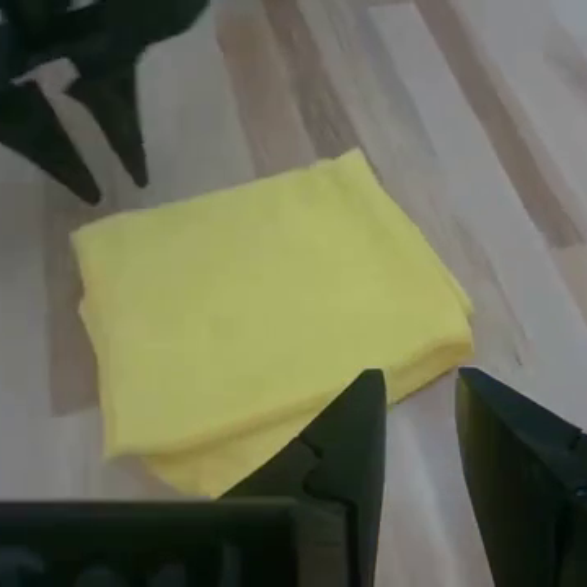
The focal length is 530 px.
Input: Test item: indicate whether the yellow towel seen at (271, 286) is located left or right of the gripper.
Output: left
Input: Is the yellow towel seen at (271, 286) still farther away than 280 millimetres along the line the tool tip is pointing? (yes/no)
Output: no
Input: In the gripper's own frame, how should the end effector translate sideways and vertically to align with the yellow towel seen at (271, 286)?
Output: 66 millimetres to the left, 45 millimetres down
